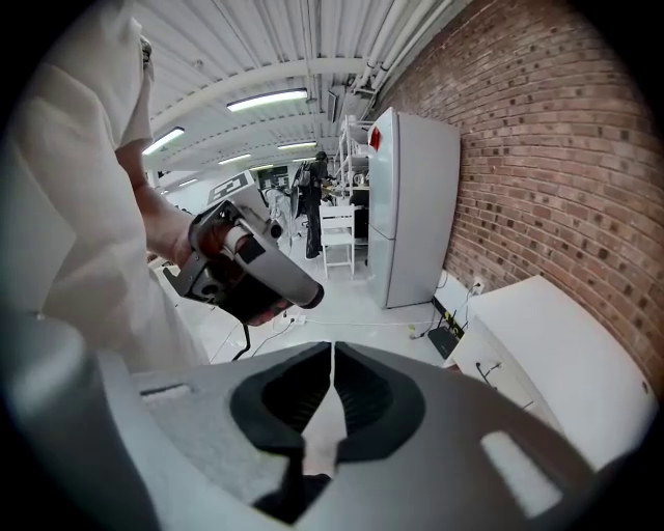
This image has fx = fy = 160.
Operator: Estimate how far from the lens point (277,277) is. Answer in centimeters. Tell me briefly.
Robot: The estimated depth of point (277,277) from the camera is 11.3 centimeters.
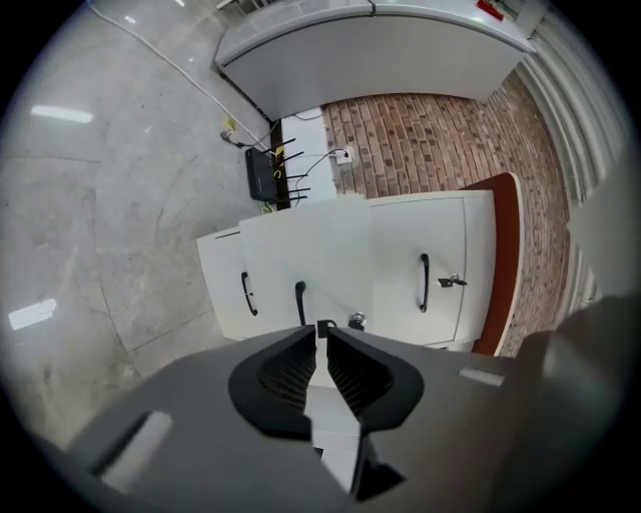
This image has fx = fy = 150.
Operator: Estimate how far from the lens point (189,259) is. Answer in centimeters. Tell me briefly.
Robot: The estimated depth of point (189,259) from the camera is 38.1 centimeters.
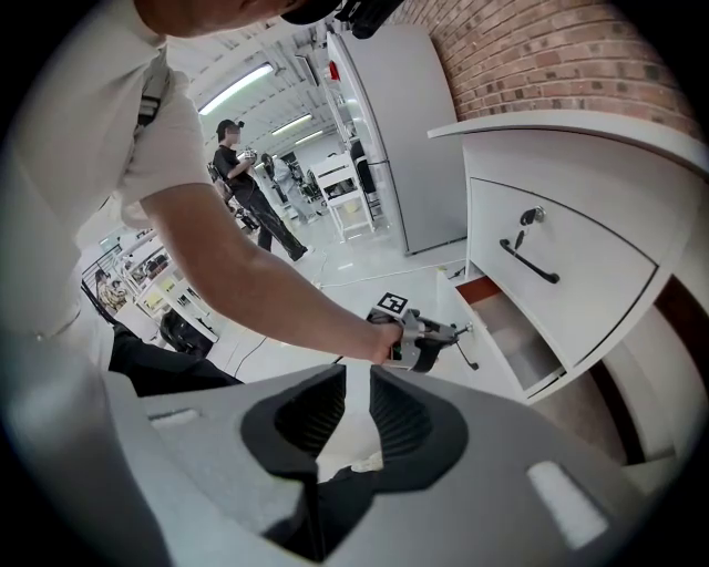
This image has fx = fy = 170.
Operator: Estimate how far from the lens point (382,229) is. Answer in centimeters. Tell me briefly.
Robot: The estimated depth of point (382,229) from the camera is 164.0 centimeters.
